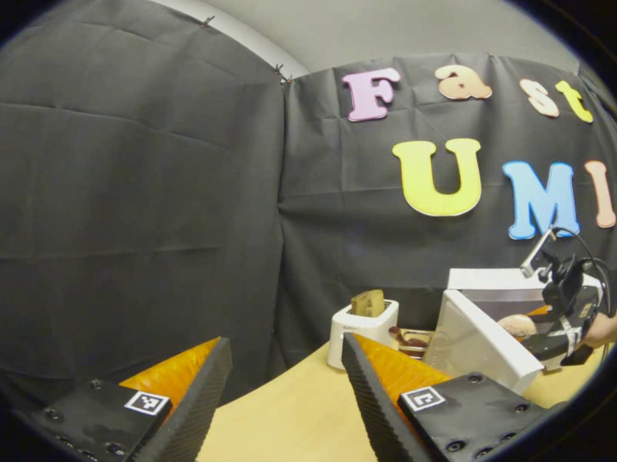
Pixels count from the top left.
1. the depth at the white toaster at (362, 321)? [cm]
~51.5 centimeters
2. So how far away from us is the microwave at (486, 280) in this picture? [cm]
~45.9 centimeters
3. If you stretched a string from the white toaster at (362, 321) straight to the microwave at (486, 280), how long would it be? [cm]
~32.5 centimeters
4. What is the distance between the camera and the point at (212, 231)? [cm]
~75.4 centimeters
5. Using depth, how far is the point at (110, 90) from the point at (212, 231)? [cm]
~64.9 centimeters
